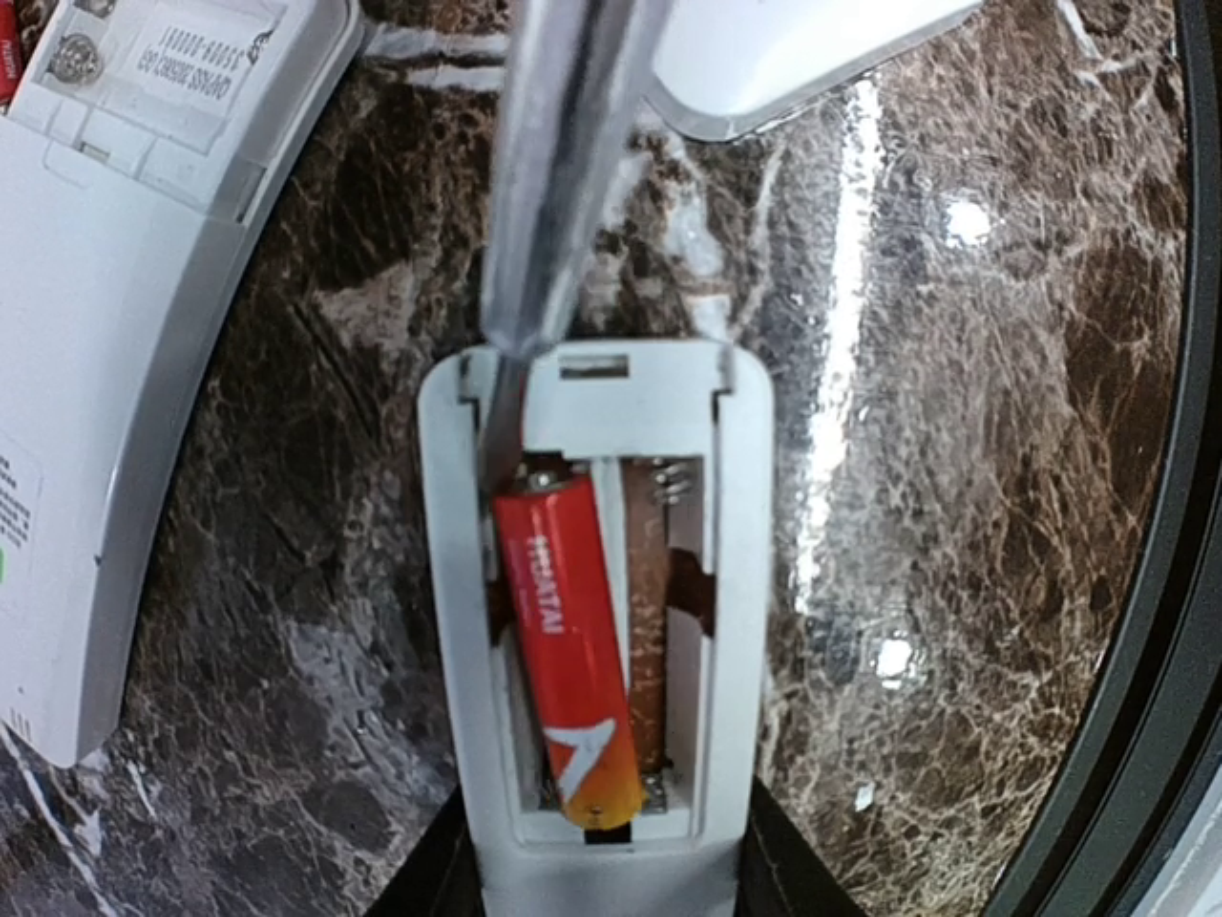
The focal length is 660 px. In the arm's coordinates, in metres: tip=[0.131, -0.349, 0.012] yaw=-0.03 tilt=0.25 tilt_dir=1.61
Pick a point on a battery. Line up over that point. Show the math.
Battery: at (548, 533)
Spot straight below the gripper: (610, 808)
Offset right in the picture: about -0.006 m
Offset up in the picture: about 0.052 m
Picture right, in the arm's axes = (cos(yaw), sin(yaw)) = (cos(-0.03), sin(-0.03)) = (1.000, -0.030)
Picture up, in the arm's axes = (-sin(yaw), cos(yaw)) = (0.030, 1.000)
Move = offset right * picture right + offset up * picture up = -0.006 * (1.000, -0.030) + 0.052 * (0.030, 1.000) = (-0.004, 0.052) m
New position = tip + move = (0.131, -0.349) + (-0.004, 0.052) = (0.127, -0.297) m
Length of the move = sqrt((-0.004)^2 + 0.052^2) = 0.052 m
Lined up already (within 0.02 m)? 0.052 >= 0.02, so no
